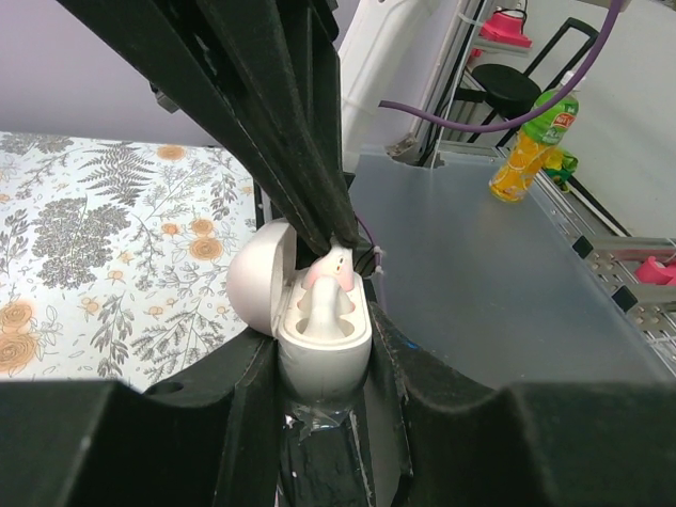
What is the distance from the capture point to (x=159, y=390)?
0.224 ft

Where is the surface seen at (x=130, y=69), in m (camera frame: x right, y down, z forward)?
(-0.306, -0.271, 0.608)

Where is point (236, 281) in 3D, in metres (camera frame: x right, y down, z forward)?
(-0.025, 0.007, 0.103)

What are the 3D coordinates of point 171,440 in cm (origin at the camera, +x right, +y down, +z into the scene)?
(-1.7, 1.9, 4.2)

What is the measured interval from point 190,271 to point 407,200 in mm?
364

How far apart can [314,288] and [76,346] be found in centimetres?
38.0

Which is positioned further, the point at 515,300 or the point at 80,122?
the point at 80,122

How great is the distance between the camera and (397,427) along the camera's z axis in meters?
0.06

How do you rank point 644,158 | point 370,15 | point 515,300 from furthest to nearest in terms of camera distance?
point 644,158 > point 515,300 > point 370,15

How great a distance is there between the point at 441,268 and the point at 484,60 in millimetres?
1597

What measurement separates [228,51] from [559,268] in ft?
2.15

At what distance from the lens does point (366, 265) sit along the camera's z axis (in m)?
0.55

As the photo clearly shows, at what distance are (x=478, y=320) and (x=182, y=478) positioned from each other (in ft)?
1.73

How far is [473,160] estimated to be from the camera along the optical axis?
2.719 ft

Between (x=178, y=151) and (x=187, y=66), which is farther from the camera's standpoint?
(x=178, y=151)

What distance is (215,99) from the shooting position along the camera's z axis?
0.11 m

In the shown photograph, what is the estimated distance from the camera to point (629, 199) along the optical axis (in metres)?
2.09

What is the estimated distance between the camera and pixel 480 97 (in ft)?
3.40

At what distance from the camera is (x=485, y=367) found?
0.48 m

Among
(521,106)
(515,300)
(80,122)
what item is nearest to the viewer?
(515,300)

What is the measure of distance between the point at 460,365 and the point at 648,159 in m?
2.10

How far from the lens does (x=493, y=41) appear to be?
1271 millimetres

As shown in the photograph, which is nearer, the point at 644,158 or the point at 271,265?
the point at 271,265
